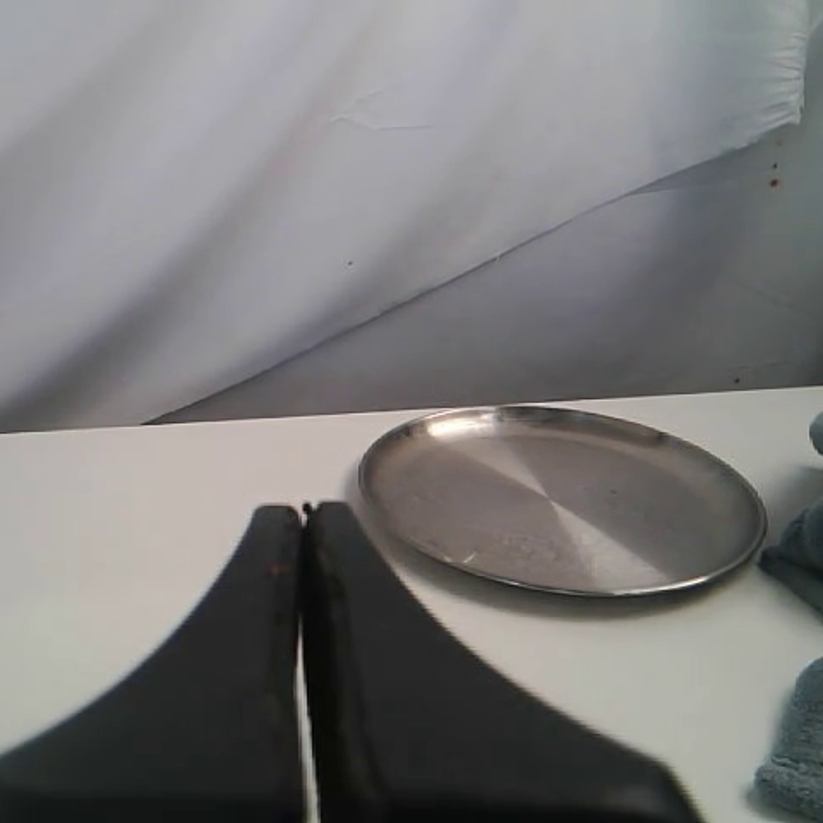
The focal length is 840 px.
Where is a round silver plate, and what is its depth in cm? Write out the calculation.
Pixel: (556, 499)
Edge pixels: (357, 467), (763, 534)
Apparent span = sqrt((763 - 357)^2 + (534 - 467)^2) = 411 px
Physical span: about 19.6 cm
Depth = focal length * physical span / apparent span = 840 * 19.6 / 411 = 40.1 cm
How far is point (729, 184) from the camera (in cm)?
72.8
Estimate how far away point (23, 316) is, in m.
0.682
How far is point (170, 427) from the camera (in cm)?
56.2
